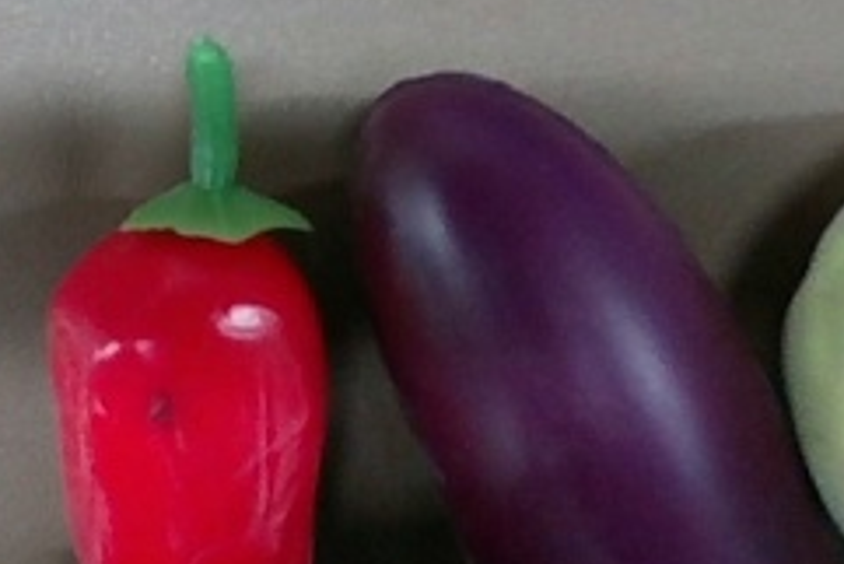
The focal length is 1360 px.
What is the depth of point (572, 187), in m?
0.144
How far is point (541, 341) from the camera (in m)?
0.138
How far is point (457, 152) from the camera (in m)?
0.145
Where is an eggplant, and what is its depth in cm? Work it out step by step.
Position in the image: (656, 558)
Endpoints: (468, 558), (787, 424)
Size in pixels = sqrt((787 - 468)**2 + (558 - 424)**2) = 346 px
Physical size ~ 3.8 cm
Distance = focal length * physical size / size in pixels = 1360 * 3.8 / 346 = 14.9 cm
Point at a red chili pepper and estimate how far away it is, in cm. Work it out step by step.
Position in the image: (183, 331)
Endpoints: (70, 532), (313, 503)
Size in pixels = sqrt((313 - 70)**2 + (532 - 503)**2) = 245 px
Physical size ~ 2.7 cm
Distance = focal length * physical size / size in pixels = 1360 * 2.7 / 245 = 15.0 cm
